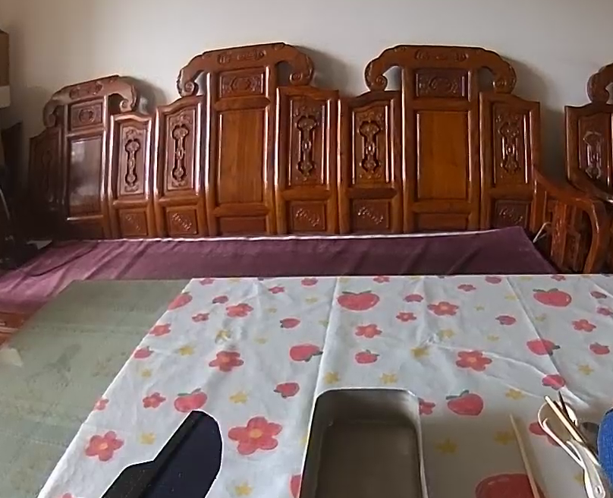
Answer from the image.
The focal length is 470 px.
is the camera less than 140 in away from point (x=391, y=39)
Yes
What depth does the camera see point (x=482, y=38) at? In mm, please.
Roughly 1459 mm
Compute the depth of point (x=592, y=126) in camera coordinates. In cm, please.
Roughly 141.2 cm
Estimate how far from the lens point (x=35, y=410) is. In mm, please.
Roughly 629 mm
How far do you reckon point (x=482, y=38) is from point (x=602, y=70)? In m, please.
Roughly 0.467 m
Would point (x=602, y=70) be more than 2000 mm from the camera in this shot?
No
